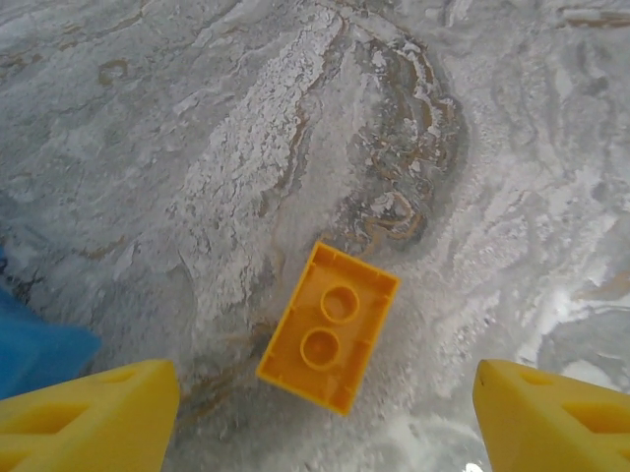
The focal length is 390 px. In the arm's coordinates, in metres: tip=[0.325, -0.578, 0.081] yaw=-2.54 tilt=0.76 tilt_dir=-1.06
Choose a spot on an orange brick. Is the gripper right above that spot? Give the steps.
Orange brick: pixel (329, 326)
Going straight down, the gripper lands at: (317, 376)
Offset right in the image ≈ 0.004 m
Offset up in the image ≈ 0.017 m
Image right, in the arm's axes = (cos(yaw), sin(yaw)) = (cos(-2.54), sin(-2.54)) = (-0.824, -0.566)
Image up, in the arm's axes = (-sin(yaw), cos(yaw)) = (0.566, -0.824)
Move = offset right × image right + offset up × image up = 0.004 × (-0.824, -0.566) + 0.017 × (0.566, -0.824) = (0.006, -0.016) m
New position = tip + move = (0.325, -0.578) + (0.006, -0.016) = (0.331, -0.594) m
Distance to move = √(0.006² + (-0.016)²) = 0.017 m
Lined up (within 0.02 m)? 0.017 < 0.02, so yes
